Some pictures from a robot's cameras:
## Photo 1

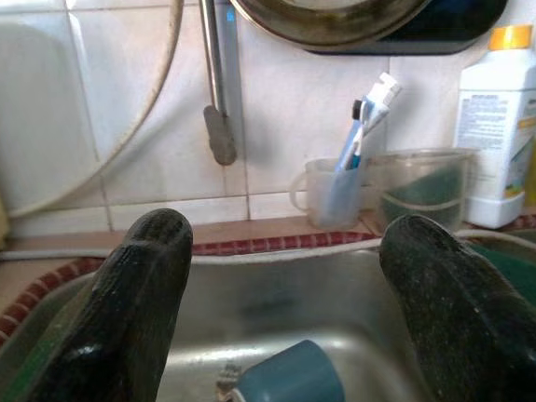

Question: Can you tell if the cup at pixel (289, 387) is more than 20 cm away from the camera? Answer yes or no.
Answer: yes

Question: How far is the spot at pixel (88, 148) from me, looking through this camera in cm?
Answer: around 45.8 cm

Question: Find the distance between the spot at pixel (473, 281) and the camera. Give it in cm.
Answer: around 7.0 cm

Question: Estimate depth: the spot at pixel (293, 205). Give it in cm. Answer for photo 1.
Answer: around 51.0 cm

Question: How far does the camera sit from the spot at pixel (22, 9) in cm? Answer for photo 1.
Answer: around 41.1 cm

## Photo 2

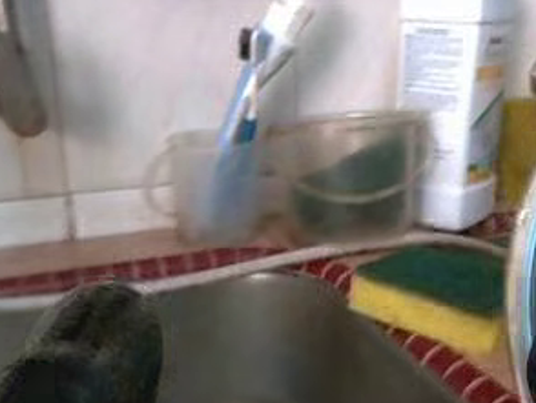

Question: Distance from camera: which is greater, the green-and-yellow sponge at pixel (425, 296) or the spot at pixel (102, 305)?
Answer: the green-and-yellow sponge at pixel (425, 296)

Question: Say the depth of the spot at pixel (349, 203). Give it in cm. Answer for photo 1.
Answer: around 45.5 cm

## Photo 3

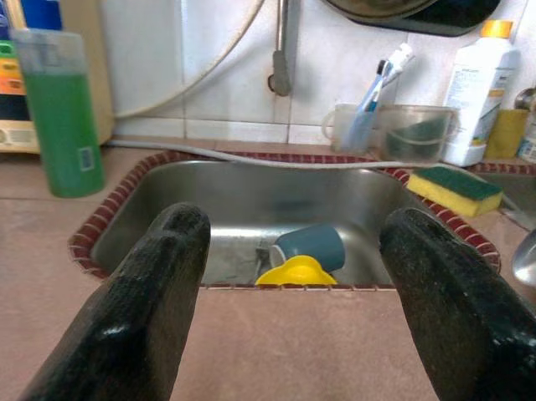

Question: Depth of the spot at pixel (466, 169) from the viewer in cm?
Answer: around 57.6 cm

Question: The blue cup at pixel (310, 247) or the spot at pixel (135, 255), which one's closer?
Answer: the spot at pixel (135, 255)

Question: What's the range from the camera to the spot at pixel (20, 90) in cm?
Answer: around 39.3 cm

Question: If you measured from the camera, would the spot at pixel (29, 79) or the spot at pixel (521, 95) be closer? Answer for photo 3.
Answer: the spot at pixel (29, 79)

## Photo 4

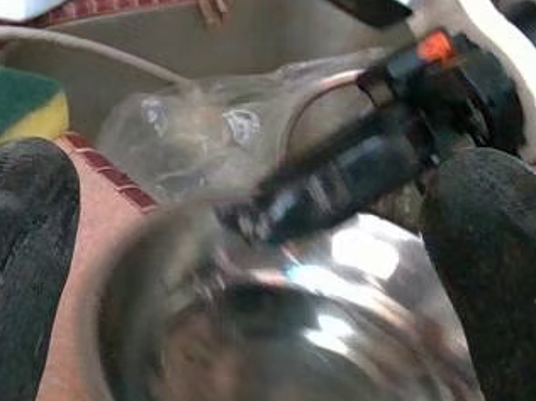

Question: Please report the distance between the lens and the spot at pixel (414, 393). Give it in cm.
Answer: around 23.1 cm

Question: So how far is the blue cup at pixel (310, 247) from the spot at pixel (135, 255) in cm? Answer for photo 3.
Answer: around 42.1 cm

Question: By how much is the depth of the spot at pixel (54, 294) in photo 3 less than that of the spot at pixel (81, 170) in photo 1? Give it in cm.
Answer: 22.6 cm

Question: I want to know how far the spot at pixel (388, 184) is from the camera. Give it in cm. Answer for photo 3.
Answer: around 53.7 cm

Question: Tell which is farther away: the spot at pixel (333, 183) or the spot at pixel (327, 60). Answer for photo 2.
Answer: the spot at pixel (327, 60)

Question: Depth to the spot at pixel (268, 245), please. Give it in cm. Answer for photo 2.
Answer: around 55.5 cm

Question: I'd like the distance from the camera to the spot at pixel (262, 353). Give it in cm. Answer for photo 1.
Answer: around 46.3 cm

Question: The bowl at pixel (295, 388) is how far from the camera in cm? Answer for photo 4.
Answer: around 23.1 cm

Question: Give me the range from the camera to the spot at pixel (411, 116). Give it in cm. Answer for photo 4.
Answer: around 24.1 cm

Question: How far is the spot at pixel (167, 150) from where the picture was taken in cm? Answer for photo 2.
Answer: around 58.1 cm

